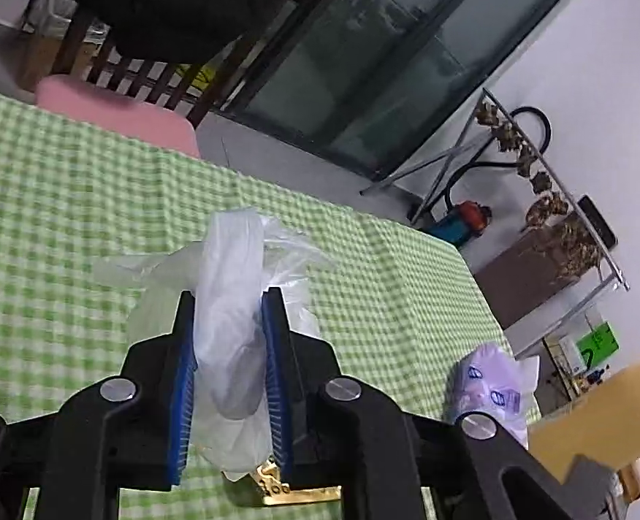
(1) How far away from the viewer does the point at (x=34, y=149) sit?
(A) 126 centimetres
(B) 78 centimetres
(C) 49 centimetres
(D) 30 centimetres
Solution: D
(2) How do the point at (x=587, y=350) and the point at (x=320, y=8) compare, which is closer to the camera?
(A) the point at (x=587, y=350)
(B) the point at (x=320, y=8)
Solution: B
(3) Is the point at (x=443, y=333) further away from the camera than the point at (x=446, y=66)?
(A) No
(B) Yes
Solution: A
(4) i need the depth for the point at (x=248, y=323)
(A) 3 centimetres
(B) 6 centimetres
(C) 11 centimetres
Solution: C
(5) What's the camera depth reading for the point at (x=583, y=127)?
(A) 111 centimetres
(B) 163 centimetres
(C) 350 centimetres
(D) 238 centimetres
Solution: D
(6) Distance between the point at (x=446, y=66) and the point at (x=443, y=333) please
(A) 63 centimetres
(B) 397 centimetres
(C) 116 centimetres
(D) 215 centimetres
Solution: D
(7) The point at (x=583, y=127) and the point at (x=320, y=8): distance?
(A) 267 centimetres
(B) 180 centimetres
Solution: B
